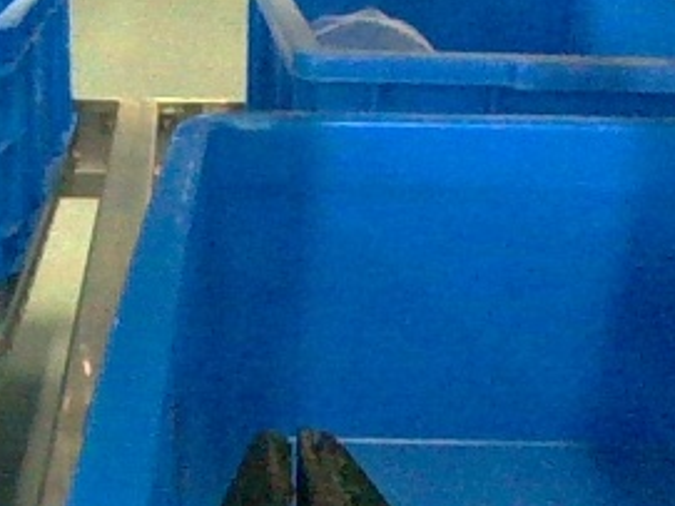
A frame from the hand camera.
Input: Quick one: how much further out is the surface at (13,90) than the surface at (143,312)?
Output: 34.3 centimetres
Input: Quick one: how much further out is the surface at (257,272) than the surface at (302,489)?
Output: 35.2 centimetres
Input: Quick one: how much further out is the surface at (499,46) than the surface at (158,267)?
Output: 72.8 centimetres
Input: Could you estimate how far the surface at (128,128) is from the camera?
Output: 89.6 centimetres
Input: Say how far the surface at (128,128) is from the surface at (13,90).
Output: 29.9 centimetres
